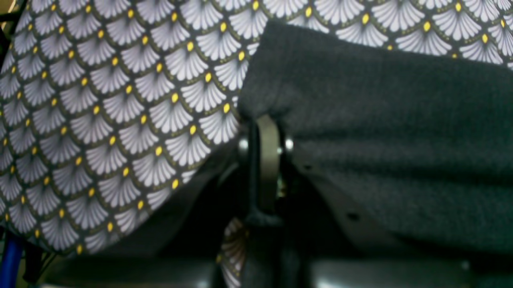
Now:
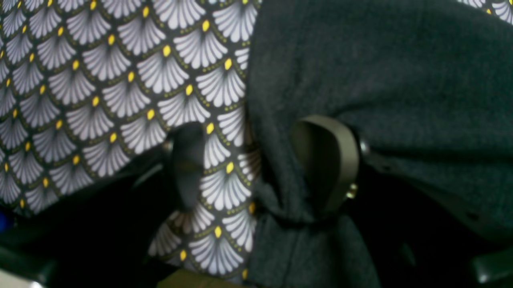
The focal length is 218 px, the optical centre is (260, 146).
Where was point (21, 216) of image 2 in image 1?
[36, 245]
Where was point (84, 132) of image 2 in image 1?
[100, 167]
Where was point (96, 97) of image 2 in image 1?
[113, 137]
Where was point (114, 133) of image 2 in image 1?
[126, 168]
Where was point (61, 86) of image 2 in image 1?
[83, 127]
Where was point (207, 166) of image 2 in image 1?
hidden
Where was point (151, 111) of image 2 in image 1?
[161, 148]
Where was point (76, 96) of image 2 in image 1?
[95, 136]
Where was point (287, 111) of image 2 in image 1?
hidden
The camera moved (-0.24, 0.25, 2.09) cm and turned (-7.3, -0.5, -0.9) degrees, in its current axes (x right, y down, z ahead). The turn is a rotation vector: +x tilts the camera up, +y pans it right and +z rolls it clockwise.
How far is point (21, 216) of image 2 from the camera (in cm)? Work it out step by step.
Same point in image 1: (36, 245)
Lens distortion: too large to triangulate
Depth by eye ≈ 14.7 cm
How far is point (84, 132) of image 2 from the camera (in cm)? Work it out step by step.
Same point in image 1: (100, 167)
Lens distortion: small
Without the rotation = (100, 167) rotated by (7.3, 0.5, 0.9) degrees = (103, 137)
Parallax in x = 103 - 84 = 19 px
Pixels from centre = 103 - 260 = -157 px
Depth = (focal length × move right - pixels from centre × move ahead) / parallax = (218 × (-0.24) - (-157) × 2.09) / 19 = (-52.32 - (-328.13)) / 19 = 275.81 / 19 = 14.5 cm
